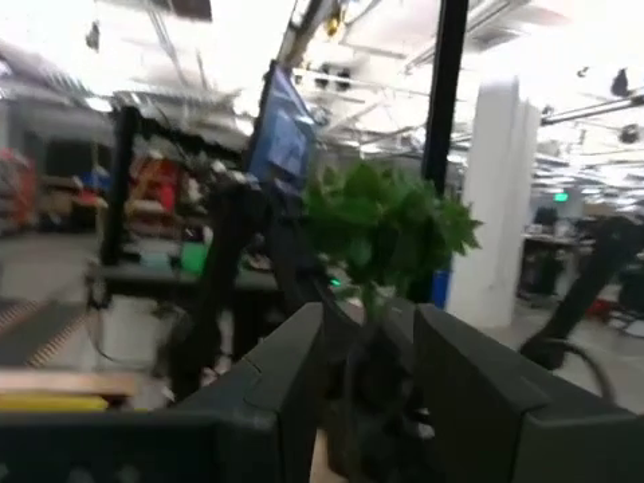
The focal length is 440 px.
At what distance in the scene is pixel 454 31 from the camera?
680mm

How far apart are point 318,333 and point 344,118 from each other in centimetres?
496.7

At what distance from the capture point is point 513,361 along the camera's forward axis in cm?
7.2

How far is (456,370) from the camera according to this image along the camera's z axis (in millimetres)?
78

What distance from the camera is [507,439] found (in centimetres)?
6.1

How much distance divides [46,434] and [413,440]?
35.0cm

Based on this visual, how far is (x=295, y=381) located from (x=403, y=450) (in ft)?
1.040

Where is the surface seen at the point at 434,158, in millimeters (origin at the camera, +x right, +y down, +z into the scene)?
(188, -138, 726)

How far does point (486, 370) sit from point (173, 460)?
0.051m

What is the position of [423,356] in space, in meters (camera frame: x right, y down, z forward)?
(0.022, 0.025, 0.095)

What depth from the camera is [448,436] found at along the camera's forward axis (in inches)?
3.21

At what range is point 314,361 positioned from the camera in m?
0.083

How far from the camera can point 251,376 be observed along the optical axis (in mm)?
68

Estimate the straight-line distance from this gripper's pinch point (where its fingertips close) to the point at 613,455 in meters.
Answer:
0.070

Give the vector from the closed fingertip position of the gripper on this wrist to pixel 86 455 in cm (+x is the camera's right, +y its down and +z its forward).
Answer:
(-3.2, -0.2, -7.3)

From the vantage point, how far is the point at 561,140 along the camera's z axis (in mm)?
4608

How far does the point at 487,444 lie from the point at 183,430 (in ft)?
0.170

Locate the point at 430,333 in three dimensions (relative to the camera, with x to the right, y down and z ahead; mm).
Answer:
(23, 19, 91)

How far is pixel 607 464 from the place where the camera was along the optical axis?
4.2 centimetres
